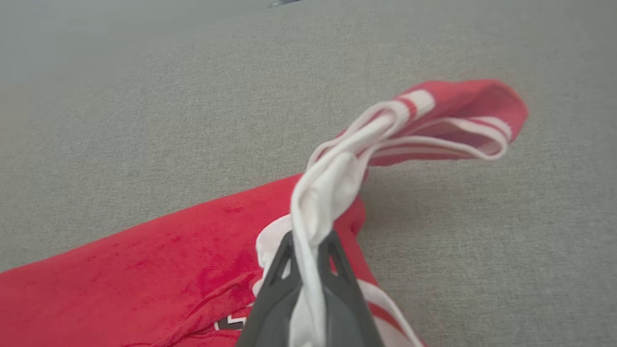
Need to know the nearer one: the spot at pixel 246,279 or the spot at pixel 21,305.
The spot at pixel 246,279

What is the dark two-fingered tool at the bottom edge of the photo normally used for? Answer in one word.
Gripping

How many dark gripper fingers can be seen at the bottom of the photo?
There are two dark gripper fingers.

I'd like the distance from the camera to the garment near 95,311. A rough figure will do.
7 inches

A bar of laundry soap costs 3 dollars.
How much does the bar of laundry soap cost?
The bar of laundry soap costs 3 dollars.

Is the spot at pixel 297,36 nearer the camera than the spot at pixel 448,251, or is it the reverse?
The spot at pixel 448,251

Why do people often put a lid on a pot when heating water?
A lid keeps the heat in, so the water boils faster.

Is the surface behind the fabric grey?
Yes, the surface behind the fabric is grey.

